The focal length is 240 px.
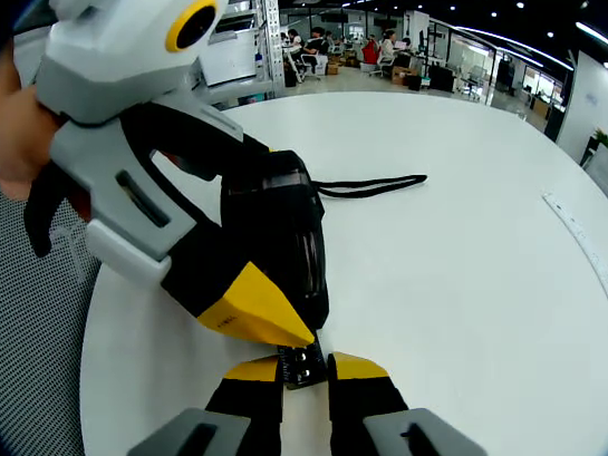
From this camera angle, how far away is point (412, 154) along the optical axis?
0.267m

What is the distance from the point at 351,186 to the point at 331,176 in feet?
0.090

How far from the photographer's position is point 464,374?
3.82 inches

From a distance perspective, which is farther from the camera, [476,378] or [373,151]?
[373,151]

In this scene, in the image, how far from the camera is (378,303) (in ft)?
0.454

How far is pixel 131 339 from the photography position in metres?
0.125

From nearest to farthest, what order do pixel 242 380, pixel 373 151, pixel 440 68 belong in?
pixel 242 380
pixel 373 151
pixel 440 68

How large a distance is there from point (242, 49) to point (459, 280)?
3.926 feet

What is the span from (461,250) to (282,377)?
0.535ft

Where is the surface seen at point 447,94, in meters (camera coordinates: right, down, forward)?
(2.697, -2.619, 3.347)

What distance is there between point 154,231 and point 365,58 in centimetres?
527.5

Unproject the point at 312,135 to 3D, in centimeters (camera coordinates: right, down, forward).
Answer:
(1.2, -12.9, 31.1)

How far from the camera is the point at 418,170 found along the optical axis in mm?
242

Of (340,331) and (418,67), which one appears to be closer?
(340,331)

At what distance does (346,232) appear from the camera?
0.183 metres

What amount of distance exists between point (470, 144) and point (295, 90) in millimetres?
3413

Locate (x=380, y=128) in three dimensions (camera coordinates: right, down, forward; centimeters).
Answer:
(11.6, -15.3, 32.5)

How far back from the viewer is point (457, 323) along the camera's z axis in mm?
121

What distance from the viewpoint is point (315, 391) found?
10.4 centimetres

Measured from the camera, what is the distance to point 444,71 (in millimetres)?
3230

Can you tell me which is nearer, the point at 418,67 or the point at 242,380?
the point at 242,380

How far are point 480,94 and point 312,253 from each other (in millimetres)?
5762

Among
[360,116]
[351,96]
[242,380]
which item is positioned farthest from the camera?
[351,96]
